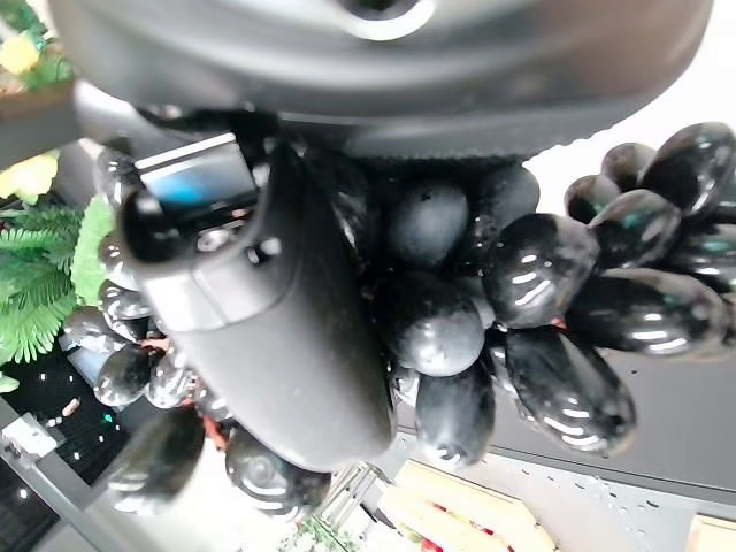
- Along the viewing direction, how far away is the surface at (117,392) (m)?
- Its depth is about 0.12 metres.
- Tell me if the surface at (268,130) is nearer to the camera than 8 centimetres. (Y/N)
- Y.
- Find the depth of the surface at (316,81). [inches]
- I'd estimate 2 inches.
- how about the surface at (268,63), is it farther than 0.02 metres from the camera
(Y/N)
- Y.
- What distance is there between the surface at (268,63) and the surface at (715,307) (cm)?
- The distance is about 10 centimetres.
